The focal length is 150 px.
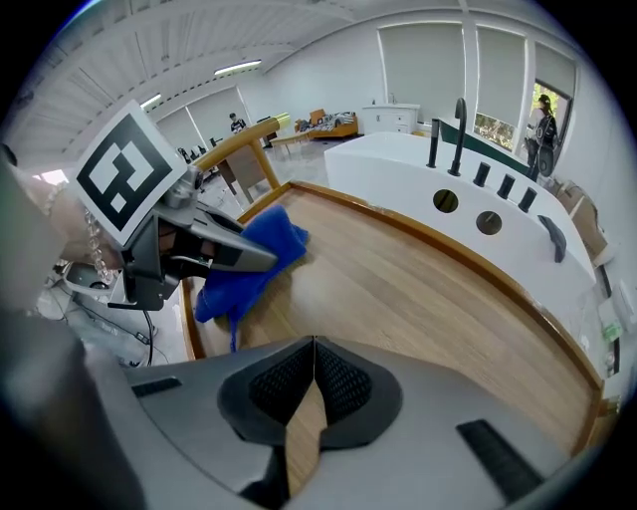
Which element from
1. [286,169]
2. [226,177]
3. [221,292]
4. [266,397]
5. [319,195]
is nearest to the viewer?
[266,397]

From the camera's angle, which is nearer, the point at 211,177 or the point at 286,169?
the point at 286,169

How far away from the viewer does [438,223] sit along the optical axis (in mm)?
567

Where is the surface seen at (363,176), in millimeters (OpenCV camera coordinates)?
(260, -456, 708)

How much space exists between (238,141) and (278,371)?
1.030 ft

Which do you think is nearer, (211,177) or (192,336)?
(192,336)

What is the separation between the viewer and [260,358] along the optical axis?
0.231 ft

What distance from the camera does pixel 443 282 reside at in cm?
12.0

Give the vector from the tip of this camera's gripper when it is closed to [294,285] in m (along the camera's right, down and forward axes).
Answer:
(-0.015, -0.029, 0.060)

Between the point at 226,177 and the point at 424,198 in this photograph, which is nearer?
the point at 424,198

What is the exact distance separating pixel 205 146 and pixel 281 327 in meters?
5.513

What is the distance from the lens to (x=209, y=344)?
152 millimetres

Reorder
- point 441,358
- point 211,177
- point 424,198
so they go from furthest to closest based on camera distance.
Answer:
point 211,177
point 424,198
point 441,358

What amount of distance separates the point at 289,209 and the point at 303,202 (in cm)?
2.7

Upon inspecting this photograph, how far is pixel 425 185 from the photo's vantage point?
51.1 centimetres

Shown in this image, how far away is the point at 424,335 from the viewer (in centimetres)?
10.3

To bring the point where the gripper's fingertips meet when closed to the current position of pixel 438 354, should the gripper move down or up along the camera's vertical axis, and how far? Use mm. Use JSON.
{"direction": "down", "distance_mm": 20}

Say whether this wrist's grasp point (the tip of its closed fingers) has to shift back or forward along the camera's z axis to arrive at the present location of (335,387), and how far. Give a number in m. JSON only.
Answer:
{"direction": "back", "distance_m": 0.031}

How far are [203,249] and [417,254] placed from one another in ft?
0.671

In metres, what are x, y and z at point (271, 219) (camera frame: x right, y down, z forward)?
(-0.046, -0.047, 0.155)

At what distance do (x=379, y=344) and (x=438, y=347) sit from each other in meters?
0.051

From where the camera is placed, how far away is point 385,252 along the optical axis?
0.512ft

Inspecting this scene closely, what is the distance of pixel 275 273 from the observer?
17.5cm

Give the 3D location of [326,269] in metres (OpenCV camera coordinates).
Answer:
(0.014, 0.006, 0.166)

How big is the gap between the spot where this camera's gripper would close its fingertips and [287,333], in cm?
4.0

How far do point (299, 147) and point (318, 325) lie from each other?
447.9 cm

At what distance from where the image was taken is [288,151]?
10.374ft
